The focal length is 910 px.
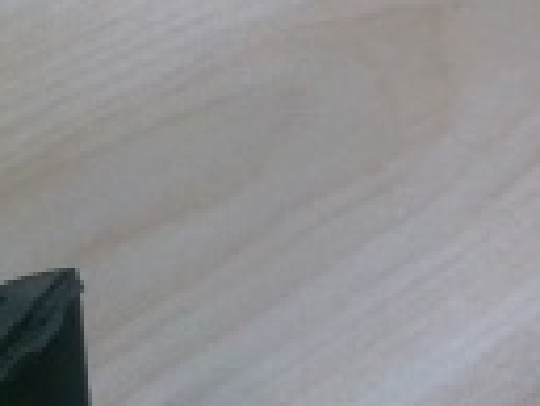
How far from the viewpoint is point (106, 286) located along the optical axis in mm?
131

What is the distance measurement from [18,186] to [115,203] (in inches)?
0.60

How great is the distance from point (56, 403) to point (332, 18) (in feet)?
0.311

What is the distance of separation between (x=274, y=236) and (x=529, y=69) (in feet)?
0.174

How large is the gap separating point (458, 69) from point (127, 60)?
5.5 cm

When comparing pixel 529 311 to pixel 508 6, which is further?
pixel 508 6

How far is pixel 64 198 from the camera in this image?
0.458 ft

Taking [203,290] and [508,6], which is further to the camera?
[508,6]

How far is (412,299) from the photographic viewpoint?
12.8cm

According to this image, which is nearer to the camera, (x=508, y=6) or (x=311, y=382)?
(x=311, y=382)

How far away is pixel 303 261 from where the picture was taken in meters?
0.132

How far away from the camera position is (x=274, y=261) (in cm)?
13.2

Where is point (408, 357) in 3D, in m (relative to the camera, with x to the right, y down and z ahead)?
(0.019, 0.021, 0.123)

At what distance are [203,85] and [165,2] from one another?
0.066 feet

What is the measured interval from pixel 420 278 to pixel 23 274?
57mm

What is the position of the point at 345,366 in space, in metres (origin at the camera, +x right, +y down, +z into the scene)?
(0.010, 0.022, 0.123)

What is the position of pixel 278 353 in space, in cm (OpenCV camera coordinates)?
(0.1, 2.1, 12.4)

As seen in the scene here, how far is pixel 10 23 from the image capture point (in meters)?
0.160

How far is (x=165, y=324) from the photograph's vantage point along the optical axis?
12.7 cm

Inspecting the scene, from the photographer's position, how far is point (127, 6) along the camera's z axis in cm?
16.2

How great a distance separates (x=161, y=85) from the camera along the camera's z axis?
0.497ft
